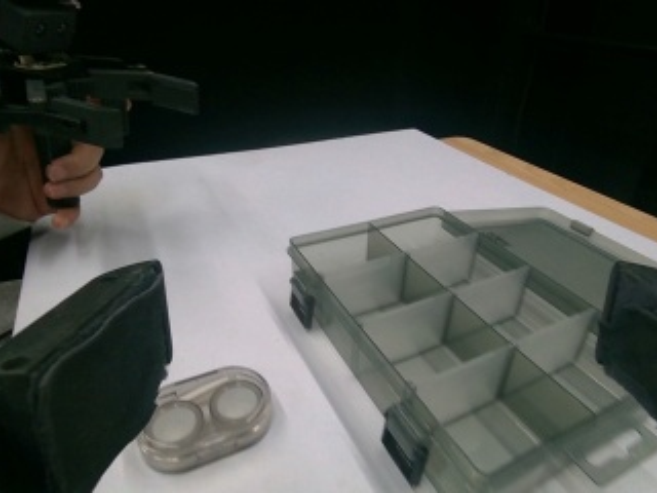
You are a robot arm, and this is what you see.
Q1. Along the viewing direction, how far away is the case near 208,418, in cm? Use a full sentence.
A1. The scene depth at the case near 208,418 is 21.3 centimeters.

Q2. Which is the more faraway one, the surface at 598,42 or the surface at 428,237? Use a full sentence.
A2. Between the surface at 598,42 and the surface at 428,237, the greater distance from the camera belongs to the surface at 598,42.

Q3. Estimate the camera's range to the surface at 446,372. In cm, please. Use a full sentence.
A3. Looking through the camera, the surface at 446,372 is about 20.4 centimeters away.

